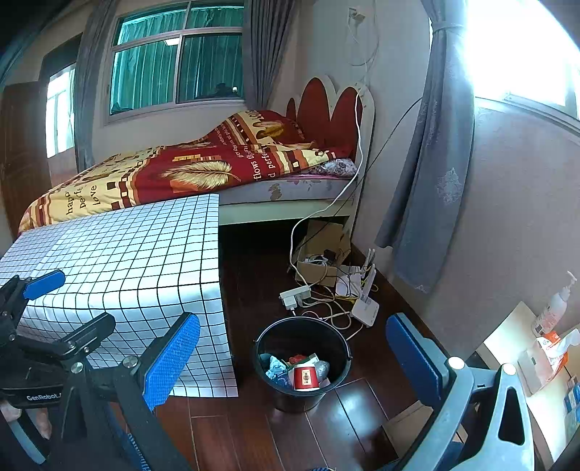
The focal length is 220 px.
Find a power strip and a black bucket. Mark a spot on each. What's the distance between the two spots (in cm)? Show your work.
Power strip: at (295, 295), depth ≈ 93.8 cm
Black bucket: at (337, 348), depth ≈ 55.7 cm
Difference across the image ≈ 13.0 cm
Depth difference = 93.8 - 55.7 = 38.1 cm
Straight-line distance = sqrt(difference across the image^2 + depth difference^2) = sqrt(13.0^2 + 38.1^2) = 40.3 cm
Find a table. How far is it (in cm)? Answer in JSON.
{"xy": [120, 261], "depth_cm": 43.1}
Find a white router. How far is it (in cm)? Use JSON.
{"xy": [365, 308], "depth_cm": 90.6}
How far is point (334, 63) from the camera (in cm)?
109.6
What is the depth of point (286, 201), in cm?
101.6
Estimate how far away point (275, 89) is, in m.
1.852
